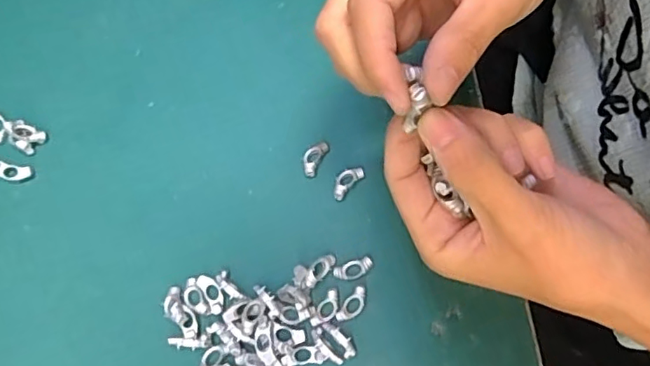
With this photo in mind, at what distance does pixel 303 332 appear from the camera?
288mm

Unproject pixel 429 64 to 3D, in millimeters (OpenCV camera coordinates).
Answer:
(36, -41, 189)

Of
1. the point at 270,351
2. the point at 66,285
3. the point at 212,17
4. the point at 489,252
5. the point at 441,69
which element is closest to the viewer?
the point at 441,69

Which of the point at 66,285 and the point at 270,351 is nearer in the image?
the point at 270,351

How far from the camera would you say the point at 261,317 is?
0.28 meters

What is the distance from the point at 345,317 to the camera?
0.29 metres

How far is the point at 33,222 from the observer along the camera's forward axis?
325 mm

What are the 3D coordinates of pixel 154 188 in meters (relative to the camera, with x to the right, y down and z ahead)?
(-0.092, 0.003, 0.323)

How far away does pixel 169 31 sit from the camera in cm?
35.2

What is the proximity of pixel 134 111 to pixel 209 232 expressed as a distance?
8.8 cm

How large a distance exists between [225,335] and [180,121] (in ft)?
0.40

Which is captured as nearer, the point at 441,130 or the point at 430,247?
the point at 441,130

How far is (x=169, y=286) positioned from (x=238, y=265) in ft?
0.12

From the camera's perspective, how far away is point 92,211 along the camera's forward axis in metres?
0.32

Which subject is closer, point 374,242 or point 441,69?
point 441,69

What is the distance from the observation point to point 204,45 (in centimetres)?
34.6

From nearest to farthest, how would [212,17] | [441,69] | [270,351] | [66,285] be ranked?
[441,69] < [270,351] < [66,285] < [212,17]

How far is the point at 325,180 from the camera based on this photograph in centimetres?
31.0

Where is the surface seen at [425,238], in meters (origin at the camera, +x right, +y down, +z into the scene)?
(0.041, 0.022, 0.224)

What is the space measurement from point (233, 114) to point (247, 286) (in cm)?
9.8

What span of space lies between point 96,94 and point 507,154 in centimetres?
24.7

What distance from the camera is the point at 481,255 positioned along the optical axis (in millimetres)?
212

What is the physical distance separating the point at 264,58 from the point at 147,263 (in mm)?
131
